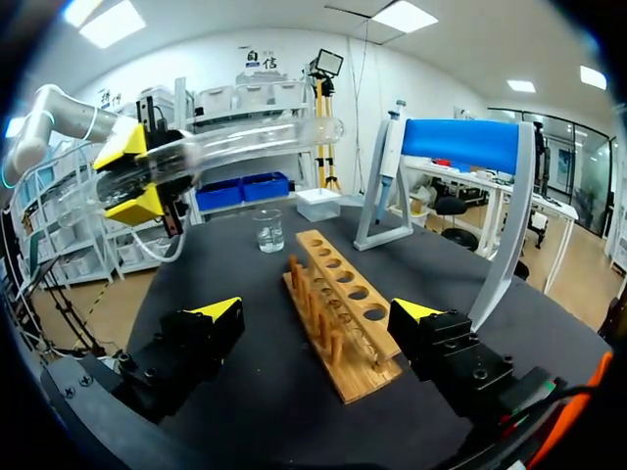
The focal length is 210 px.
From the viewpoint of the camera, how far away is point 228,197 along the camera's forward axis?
5.471 ft

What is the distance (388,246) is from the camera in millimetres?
443

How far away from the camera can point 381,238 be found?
0.452 meters

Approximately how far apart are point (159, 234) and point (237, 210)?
947 mm

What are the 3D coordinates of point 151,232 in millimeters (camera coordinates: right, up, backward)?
(-1835, -44, -1734)

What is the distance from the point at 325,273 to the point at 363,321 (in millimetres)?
81

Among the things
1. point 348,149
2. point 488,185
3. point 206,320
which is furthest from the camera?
point 348,149

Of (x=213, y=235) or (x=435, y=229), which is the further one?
(x=435, y=229)

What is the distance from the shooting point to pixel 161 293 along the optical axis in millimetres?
314

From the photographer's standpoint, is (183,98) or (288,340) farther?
(183,98)

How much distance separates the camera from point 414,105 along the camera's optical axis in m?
2.651

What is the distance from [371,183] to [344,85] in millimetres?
2510

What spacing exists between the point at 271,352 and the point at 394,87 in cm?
339.8

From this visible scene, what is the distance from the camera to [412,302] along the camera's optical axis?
278 millimetres

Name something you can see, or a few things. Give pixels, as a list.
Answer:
- wooden rack [345,328]

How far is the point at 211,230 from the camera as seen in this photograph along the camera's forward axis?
60.6cm

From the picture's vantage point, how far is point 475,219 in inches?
94.47

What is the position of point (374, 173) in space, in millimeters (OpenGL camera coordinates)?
(112, 108, -389)
